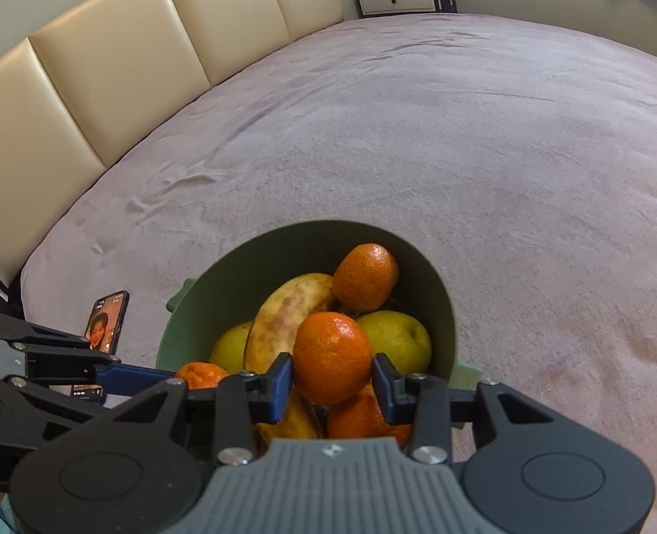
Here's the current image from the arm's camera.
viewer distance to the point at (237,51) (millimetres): 1033
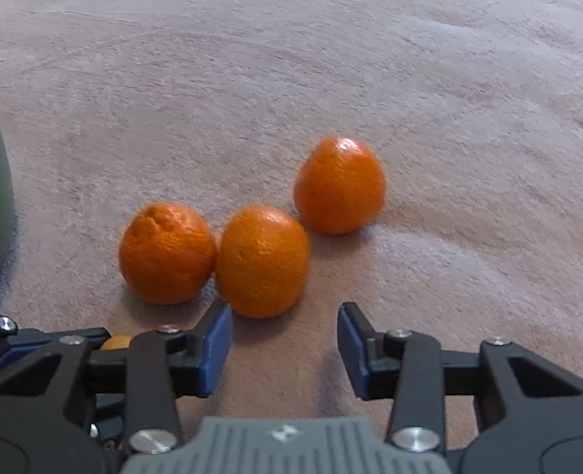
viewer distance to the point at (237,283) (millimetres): 184
